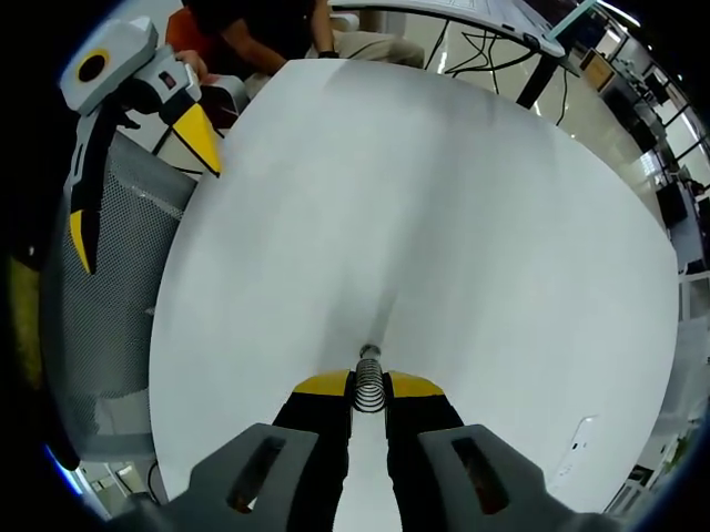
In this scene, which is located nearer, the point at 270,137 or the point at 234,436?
the point at 234,436

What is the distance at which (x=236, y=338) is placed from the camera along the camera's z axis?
192 millimetres

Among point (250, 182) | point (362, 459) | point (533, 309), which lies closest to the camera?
point (362, 459)

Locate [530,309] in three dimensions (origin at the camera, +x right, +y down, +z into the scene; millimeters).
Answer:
(168, 40, 191)

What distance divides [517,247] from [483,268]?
0.051m

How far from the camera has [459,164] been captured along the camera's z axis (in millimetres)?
220

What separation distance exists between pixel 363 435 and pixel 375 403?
118 millimetres

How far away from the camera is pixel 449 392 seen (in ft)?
0.590

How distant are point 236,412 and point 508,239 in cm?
32.6

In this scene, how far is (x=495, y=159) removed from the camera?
0.727ft

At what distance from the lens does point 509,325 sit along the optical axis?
18.9 cm

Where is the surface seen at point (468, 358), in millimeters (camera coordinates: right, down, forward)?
(94, 79, 185)

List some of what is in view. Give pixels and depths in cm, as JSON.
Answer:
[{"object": "small spring", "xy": [369, 386], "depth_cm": 10.1}]

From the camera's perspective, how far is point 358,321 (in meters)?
0.194

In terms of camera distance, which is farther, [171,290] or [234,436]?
[171,290]

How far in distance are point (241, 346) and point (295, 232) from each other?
0.395ft

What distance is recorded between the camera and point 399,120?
233 millimetres

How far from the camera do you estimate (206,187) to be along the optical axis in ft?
0.734
